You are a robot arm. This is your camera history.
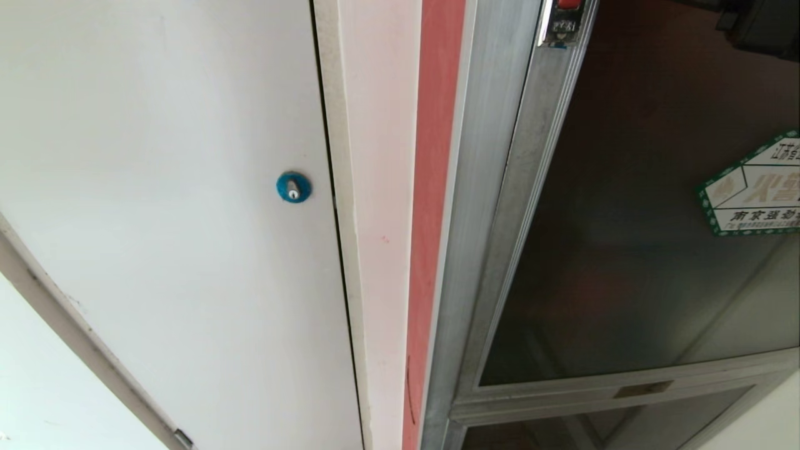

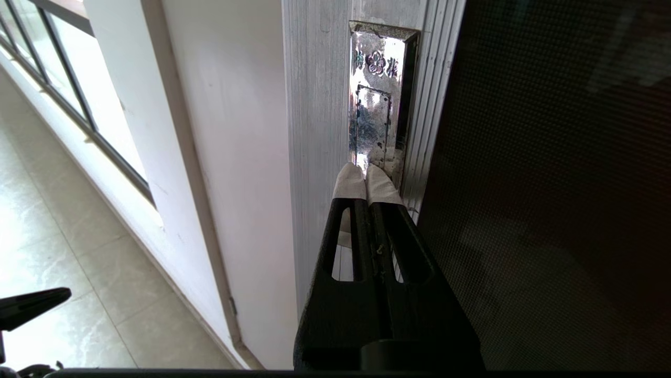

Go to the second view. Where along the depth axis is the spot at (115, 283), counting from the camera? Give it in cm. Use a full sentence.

The spot at (115, 283) lies at roughly 183.1 cm from the camera.

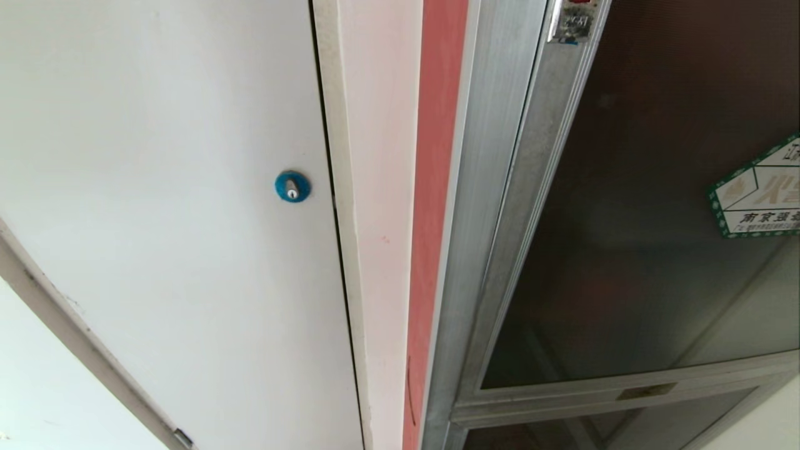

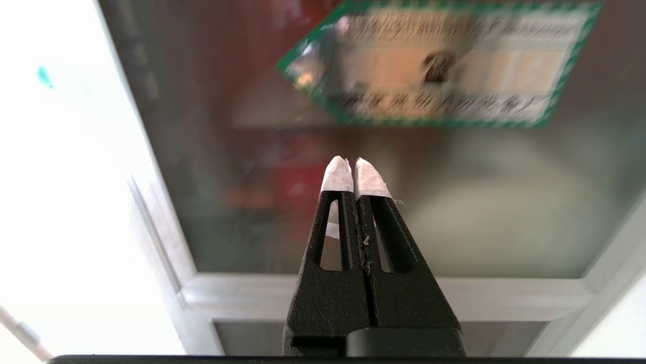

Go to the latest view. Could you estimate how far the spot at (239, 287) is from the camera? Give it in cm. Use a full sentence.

Relative to the camera, the spot at (239, 287) sits at a depth of 47.7 cm.

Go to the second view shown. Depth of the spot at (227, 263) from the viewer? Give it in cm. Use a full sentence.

From the lens, the spot at (227, 263) is about 95.7 cm away.

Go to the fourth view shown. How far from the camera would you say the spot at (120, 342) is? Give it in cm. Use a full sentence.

The estimated depth of the spot at (120, 342) from the camera is 97.5 cm.

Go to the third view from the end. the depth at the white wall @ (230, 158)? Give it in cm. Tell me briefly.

The depth at the white wall @ (230, 158) is 62.7 cm.

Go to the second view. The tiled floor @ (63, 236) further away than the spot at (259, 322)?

Yes

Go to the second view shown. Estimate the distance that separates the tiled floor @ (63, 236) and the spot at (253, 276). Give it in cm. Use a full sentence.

Between the tiled floor @ (63, 236) and the spot at (253, 276), the distance is 198.3 cm.

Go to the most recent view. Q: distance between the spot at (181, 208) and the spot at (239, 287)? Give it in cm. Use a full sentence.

The direct distance between the spot at (181, 208) and the spot at (239, 287) works out to 15.1 cm.

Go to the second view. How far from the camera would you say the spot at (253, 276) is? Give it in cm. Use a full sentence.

The distance from the camera to the spot at (253, 276) is 84.0 cm.

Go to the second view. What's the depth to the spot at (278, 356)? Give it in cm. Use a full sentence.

The range from the camera to the spot at (278, 356) is 104.6 cm.

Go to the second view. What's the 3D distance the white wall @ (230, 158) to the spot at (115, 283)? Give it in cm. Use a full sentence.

The distance of the white wall @ (230, 158) from the spot at (115, 283) is about 167.3 cm.

